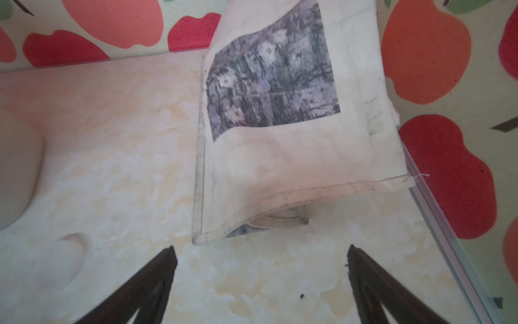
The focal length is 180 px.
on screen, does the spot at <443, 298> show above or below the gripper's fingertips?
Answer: below
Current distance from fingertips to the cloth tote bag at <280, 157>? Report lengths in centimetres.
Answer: 11 centimetres
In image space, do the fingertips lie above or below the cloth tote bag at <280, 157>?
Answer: below
